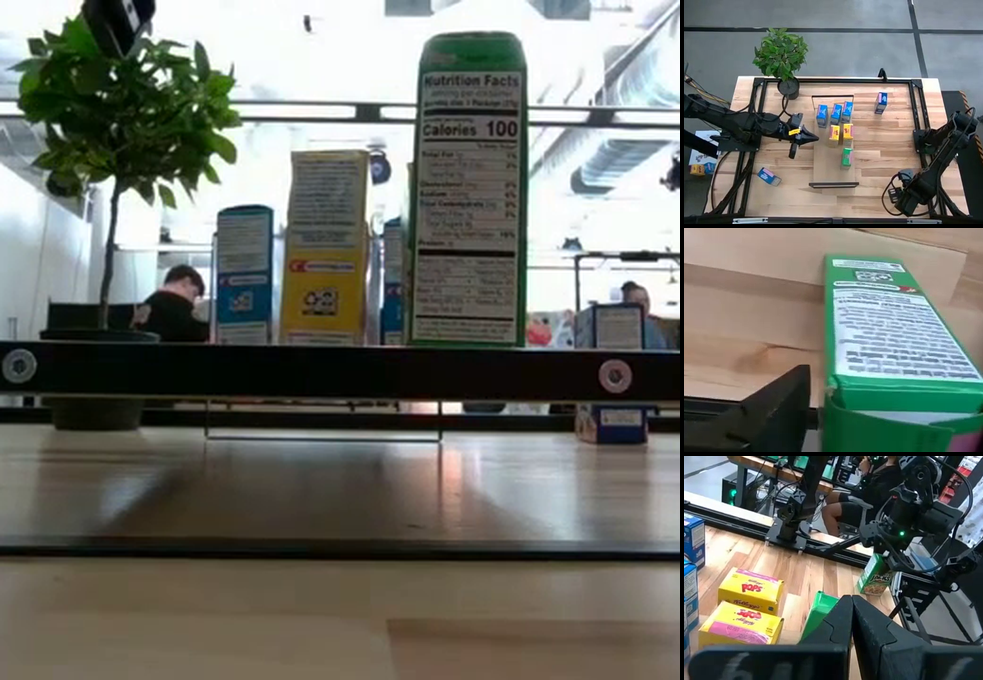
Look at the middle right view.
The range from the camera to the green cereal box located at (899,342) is 0.086 meters.
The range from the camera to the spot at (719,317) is 0.188 meters.
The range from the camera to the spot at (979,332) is 0.205 meters.
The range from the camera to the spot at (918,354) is 0.081 meters.
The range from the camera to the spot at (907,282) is 0.135 meters.
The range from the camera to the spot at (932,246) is 0.174 meters.
